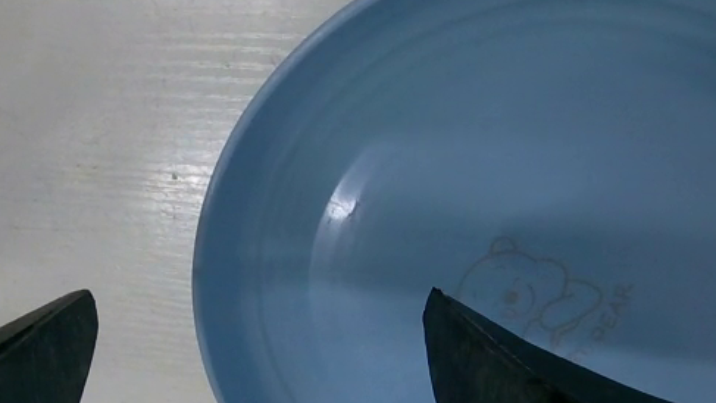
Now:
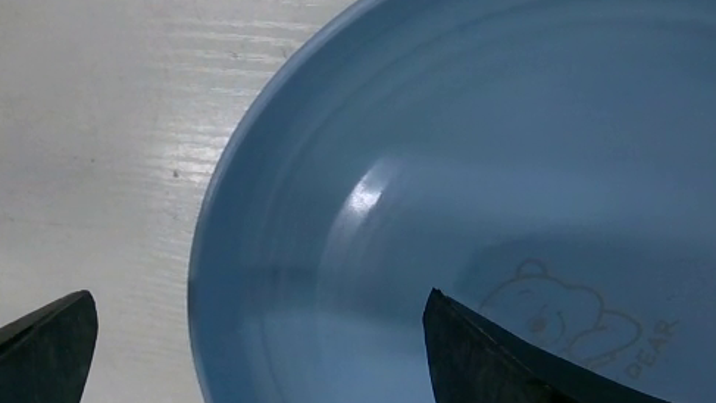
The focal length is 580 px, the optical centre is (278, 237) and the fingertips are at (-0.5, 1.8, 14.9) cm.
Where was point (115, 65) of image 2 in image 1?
[115, 78]
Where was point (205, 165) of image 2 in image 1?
[202, 167]
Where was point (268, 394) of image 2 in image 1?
[269, 380]
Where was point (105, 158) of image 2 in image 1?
[106, 164]
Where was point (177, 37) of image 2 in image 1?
[173, 50]
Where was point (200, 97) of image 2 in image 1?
[196, 104]
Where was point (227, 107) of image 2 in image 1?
[222, 112]
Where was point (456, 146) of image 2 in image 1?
[434, 136]
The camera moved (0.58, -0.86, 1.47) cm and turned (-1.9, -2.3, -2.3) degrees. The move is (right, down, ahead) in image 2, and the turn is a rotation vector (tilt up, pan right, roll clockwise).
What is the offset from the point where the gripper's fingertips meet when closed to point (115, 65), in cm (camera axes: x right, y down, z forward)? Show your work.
In image 1: (115, 78)
Lens distortion: small
With the camera's turn undone = (115, 78) rotated by (1.9, 2.3, 2.3) degrees = (145, 53)
Disparity in x = 145 − 115 = 30 px
Pixels from centre = 145 − 278 = -133 px
Depth = (focal length × move right − pixels from centre × move ahead) ÷ disparity = (580 × 0.58 − (-133) × 1.47) ÷ 30 = (336.4 − (-195.51)) ÷ 30 = 531.91 ÷ 30 = 17.7 cm
Right of the camera = (x − centre x) × depth ÷ focal length = (115 − 278) × 17.7 ÷ 580 = -5.0 cm
Down from the camera = (y − centre y) × depth ÷ focal length = (65 − 237) × 17.7 ÷ 580 = -5.2 cm
Offset = (right, down, depth) − fingertips = (-5.0, -5.2, 17.7) − (-0.5, 1.8, 14.9) = (-4.5, -7.0, 2.8) cm
If I closed now, would that point be between the fingertips? no
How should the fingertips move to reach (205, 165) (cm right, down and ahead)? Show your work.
In image 1: (202, 167)
Lens distortion: small
With the camera's turn undone = (202, 167) rotated by (1.9, 2.3, 2.3) degrees = (229, 145)
Disparity in x = 229 − 205 = 24 px
Pixels from centre = 229 − 278 = -49 px
Depth = (focal length × move right − pixels from centre × move ahead) ÷ disparity = (580 × 0.58 − (-49) × 1.47) ÷ 24 = (336.4 − (-72.03)) ÷ 24 = 408.43 ÷ 24 = 17.0 cm
Right of the camera = (x − centre x) × depth ÷ focal length = (205 − 278) × 17.0 ÷ 580 = -2.1 cm
Down from the camera = (y − centre y) × depth ÷ focal length = (165 − 237) × 17.0 ÷ 580 = -2.1 cm
Offset = (right, down, depth) − fingertips = (-2.1, -2.1, 17.0) − (-0.5, 1.8, 14.9) = (-1.6, -3.9, 2.1) cm
If I closed now, would that point be between the fingertips? no
